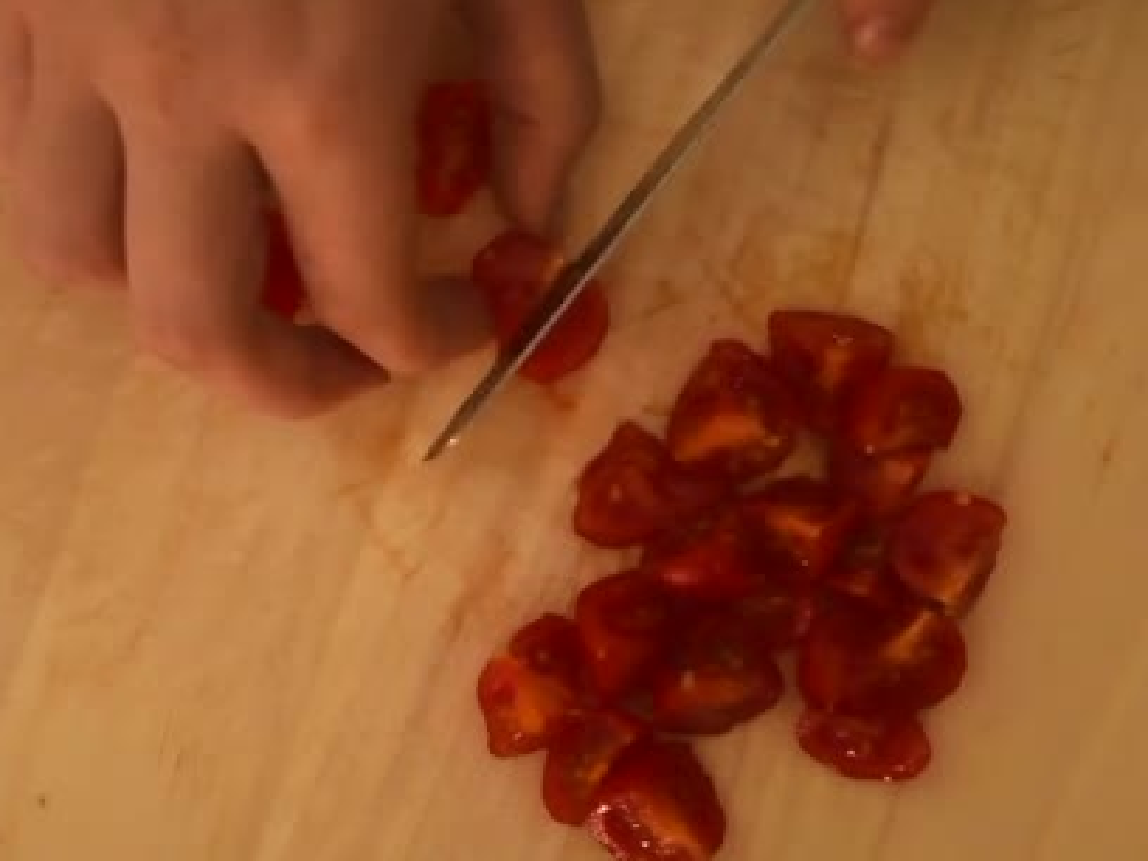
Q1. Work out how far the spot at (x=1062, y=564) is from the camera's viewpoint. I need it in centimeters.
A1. 45.7

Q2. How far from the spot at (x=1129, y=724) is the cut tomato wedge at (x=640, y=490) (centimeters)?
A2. 8.5

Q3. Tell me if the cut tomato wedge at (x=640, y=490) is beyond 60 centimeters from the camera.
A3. No

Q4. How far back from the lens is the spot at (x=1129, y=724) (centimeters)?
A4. 45.3

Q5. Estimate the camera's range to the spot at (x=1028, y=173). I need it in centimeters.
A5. 45.9

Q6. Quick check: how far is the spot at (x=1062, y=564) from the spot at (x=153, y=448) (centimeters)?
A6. 14.6

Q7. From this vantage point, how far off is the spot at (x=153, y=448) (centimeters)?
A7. 46.7

